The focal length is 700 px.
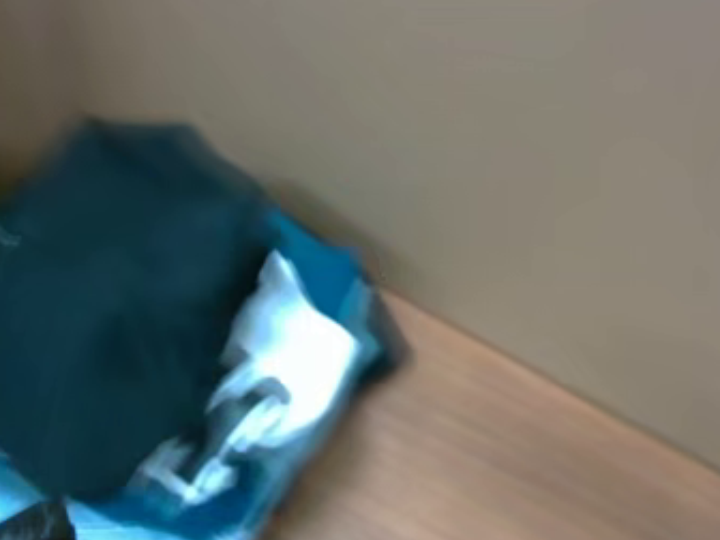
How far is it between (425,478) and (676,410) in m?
0.217

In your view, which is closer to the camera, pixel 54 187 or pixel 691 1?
pixel 691 1

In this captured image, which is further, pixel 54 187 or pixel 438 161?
pixel 438 161

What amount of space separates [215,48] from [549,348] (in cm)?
36.5

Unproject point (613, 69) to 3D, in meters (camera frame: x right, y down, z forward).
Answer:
(0.148, -0.117, 0.397)

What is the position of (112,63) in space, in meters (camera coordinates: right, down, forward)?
(-0.218, -0.183, 0.641)

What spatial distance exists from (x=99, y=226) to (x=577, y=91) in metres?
0.293

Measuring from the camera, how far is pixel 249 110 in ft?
1.928

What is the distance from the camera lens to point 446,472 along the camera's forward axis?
0.534 metres

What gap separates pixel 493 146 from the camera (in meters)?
0.478

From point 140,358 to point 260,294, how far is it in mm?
116

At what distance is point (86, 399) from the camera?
0.347 meters

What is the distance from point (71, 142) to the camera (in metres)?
0.444

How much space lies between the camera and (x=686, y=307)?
0.477 meters

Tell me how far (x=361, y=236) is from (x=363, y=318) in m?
0.093

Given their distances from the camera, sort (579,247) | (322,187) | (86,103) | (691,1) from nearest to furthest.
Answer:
1. (691,1)
2. (579,247)
3. (322,187)
4. (86,103)

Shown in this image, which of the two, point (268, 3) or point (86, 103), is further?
point (86, 103)

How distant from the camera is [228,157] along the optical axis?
643mm

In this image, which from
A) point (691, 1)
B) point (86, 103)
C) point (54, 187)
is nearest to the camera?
point (691, 1)

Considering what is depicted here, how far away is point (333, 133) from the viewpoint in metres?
0.553

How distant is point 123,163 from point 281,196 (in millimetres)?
213

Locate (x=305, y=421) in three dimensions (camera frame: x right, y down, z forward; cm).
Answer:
(-3.4, 9.6, 44.1)

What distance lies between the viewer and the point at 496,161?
0.486m
